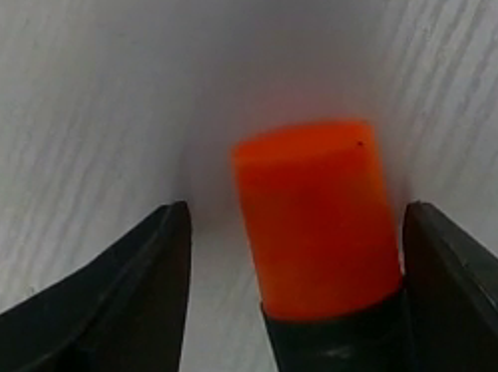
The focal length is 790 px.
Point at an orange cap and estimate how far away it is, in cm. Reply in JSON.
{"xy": [311, 182], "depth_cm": 13.6}
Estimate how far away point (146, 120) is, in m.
0.146
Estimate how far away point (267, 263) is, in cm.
14.0
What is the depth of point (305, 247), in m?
0.137
